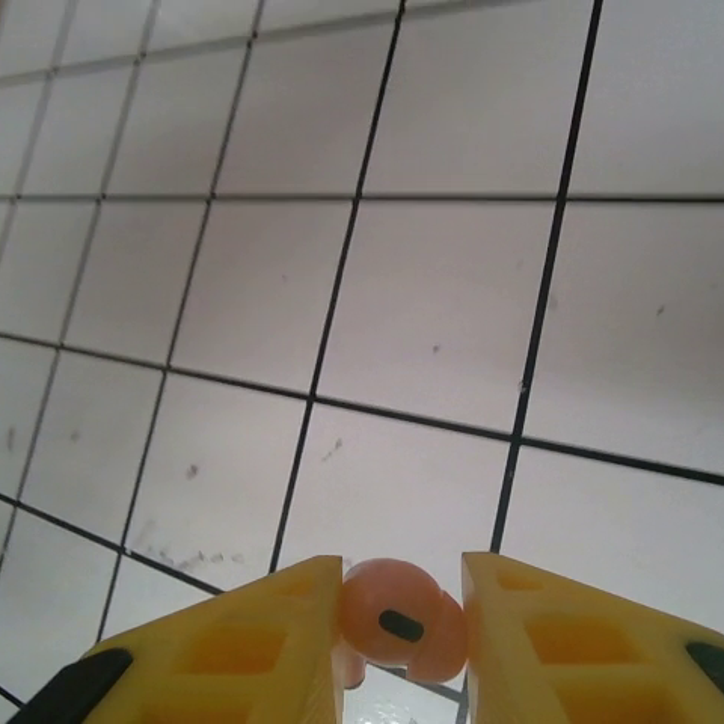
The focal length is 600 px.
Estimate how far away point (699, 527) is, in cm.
20.0
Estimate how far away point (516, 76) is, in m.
0.265
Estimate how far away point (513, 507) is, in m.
0.229
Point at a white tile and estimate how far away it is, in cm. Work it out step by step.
Pixel: (690, 323)
Endpoints: (669, 462), (711, 209)
Size in pixels = √((711 − 669)² + (462 − 209)²) = 256 px
True size ≈ 9.4 cm
Distance = focal length × true size ÷ size in pixels = 600 × 9.4 ÷ 256 = 22.0 cm
